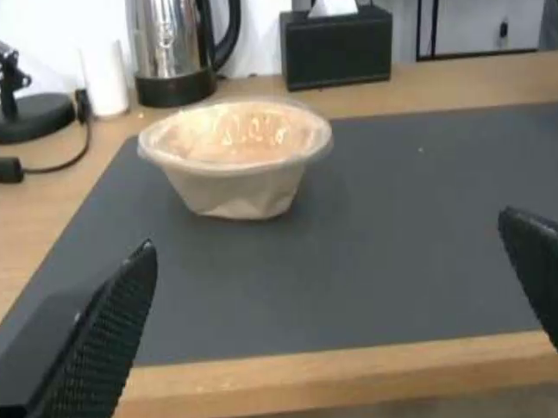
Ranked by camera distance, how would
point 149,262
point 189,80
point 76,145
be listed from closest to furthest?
point 149,262, point 76,145, point 189,80

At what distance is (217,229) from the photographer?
42.3 centimetres

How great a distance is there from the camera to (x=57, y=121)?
70.0 centimetres

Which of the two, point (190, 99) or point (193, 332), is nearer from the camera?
point (193, 332)

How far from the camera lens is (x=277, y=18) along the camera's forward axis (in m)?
0.844

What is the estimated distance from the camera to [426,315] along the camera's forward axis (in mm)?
315

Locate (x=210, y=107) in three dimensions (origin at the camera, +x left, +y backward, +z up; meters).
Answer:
(0.080, -0.496, 0.090)

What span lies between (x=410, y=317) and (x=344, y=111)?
406 mm

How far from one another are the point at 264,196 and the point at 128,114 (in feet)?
1.450

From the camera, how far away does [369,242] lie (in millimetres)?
394

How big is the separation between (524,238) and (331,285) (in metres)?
0.243

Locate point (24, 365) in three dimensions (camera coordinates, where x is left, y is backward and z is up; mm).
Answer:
(47, -78, -22)

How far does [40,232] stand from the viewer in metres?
0.444

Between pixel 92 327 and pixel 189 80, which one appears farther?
pixel 189 80

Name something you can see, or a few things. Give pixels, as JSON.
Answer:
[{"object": "bowl", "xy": [235, 157]}]

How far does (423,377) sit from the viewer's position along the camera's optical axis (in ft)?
0.903

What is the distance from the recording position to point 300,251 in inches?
15.33

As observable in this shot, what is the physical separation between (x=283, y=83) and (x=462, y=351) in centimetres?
61.4
